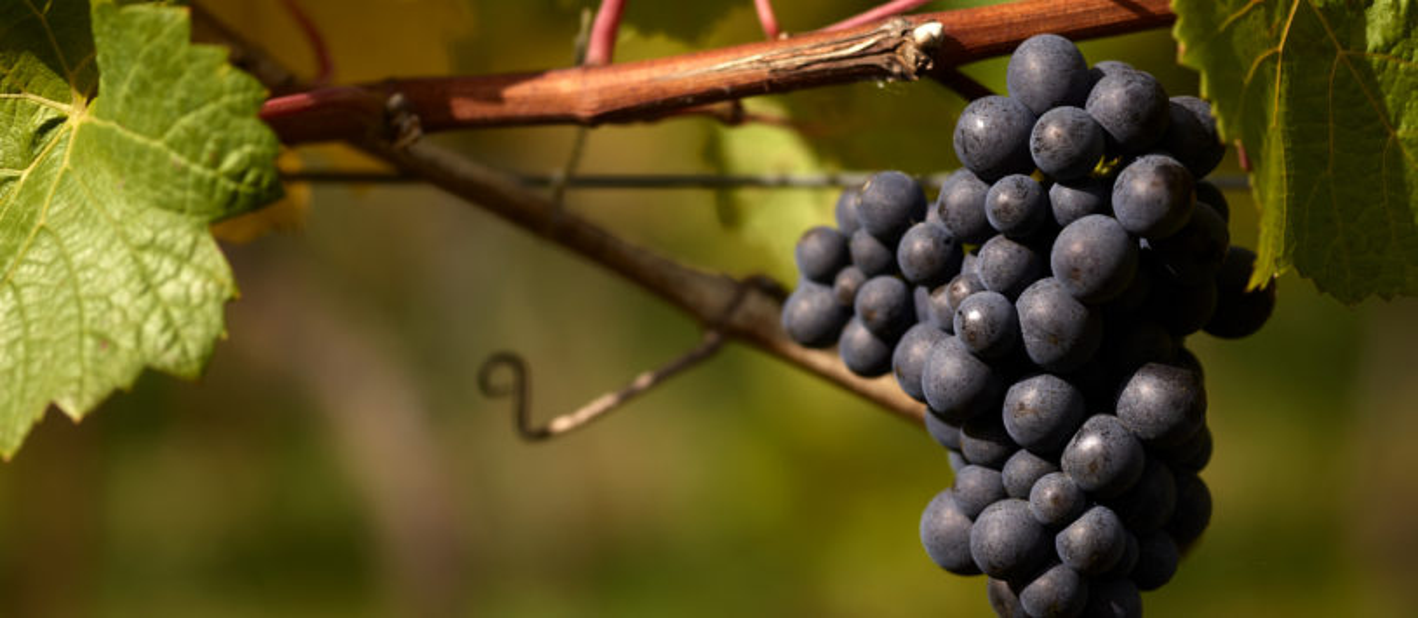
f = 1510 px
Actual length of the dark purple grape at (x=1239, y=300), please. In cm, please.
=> 1.4 cm.
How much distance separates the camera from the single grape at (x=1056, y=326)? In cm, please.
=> 21.6 cm.
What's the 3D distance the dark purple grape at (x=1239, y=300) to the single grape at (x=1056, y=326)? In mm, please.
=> 43 mm.
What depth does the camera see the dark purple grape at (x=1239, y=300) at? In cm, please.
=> 24.1 cm.
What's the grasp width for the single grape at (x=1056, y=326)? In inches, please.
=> 0.5 in.
